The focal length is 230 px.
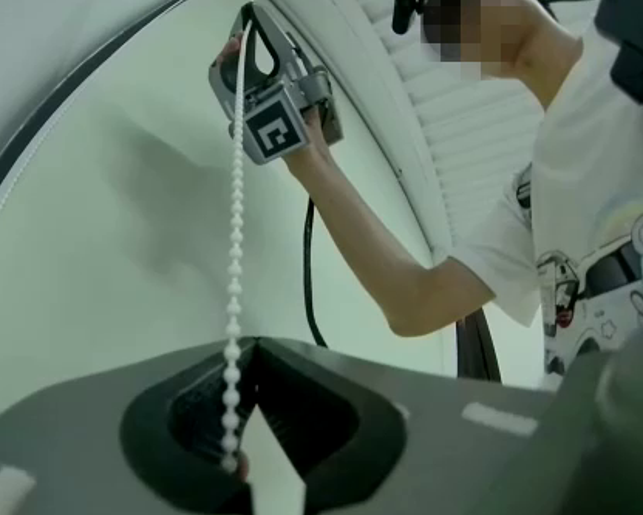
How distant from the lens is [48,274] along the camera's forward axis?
0.387 ft

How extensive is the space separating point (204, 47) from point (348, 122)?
2.664 ft

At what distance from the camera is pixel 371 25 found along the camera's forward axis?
0.945 meters

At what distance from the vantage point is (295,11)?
0.675m

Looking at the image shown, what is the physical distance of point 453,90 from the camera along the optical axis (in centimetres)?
135.8

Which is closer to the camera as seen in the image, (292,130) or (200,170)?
(292,130)

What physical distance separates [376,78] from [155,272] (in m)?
1.319

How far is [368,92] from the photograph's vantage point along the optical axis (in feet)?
3.551

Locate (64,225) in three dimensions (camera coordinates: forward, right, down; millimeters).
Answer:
(131, -235, -23)

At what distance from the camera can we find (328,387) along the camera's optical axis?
0.233ft

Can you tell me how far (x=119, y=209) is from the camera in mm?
183

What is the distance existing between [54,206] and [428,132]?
2.138 meters

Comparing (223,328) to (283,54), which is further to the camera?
(223,328)

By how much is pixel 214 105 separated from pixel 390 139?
1.338 meters

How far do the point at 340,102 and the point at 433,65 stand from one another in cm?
83.2

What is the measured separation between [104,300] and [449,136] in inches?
88.39

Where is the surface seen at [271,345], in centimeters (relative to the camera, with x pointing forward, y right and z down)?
(9.8, -2.0, 3.9)

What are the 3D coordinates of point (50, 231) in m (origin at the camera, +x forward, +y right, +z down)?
(0.120, -0.241, -0.016)

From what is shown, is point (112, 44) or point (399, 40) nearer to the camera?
point (112, 44)

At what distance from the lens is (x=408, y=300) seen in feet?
1.073

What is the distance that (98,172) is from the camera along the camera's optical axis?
0.527ft
